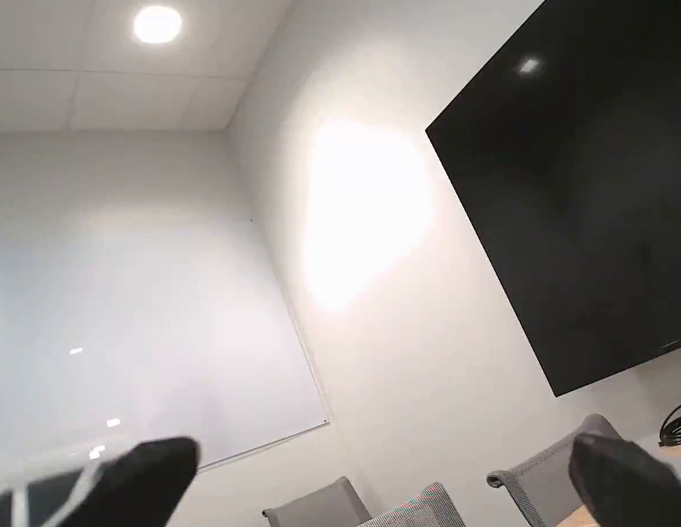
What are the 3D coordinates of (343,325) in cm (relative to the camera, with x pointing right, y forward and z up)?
(0.9, 261.3, -28.1)

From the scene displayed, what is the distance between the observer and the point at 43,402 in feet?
7.443

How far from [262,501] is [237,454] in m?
0.244

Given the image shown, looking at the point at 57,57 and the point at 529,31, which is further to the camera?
the point at 57,57

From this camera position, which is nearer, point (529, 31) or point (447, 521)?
point (447, 521)

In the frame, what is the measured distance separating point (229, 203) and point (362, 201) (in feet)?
3.539

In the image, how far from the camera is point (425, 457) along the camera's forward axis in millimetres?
2253

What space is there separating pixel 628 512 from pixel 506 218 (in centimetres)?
160.3

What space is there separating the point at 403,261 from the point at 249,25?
1.418 meters

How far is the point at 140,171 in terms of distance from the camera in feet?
9.874

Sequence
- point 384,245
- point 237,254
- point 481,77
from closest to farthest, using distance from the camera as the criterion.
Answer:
point 481,77, point 384,245, point 237,254

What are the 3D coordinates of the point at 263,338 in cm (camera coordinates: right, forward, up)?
(-40.1, 287.7, -37.6)

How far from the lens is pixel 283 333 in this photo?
9.665ft

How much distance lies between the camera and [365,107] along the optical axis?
2283 millimetres

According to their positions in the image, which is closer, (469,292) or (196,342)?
(469,292)

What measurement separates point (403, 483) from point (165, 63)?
228.3cm

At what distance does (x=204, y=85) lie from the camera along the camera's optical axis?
2976 mm

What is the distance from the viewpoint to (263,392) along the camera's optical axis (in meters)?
2.738

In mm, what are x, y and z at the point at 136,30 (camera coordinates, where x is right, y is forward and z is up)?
(-914, 2498, 1046)

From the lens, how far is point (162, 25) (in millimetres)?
2520

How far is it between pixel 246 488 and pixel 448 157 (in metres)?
1.712

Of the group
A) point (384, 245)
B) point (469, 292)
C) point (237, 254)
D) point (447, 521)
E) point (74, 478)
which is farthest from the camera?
point (237, 254)

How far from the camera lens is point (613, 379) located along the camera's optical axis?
1529 mm
